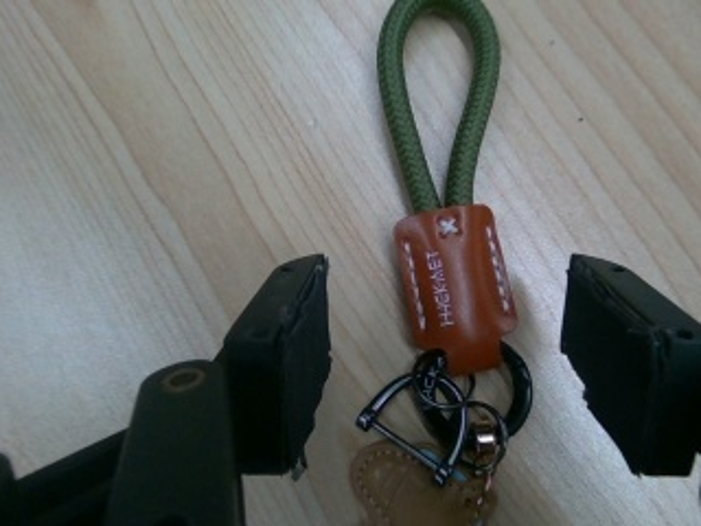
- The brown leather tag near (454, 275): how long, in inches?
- 1.5 inches.
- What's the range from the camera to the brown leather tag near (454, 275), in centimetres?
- 11.3 centimetres.
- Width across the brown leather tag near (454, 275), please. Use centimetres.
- 2.5 centimetres.
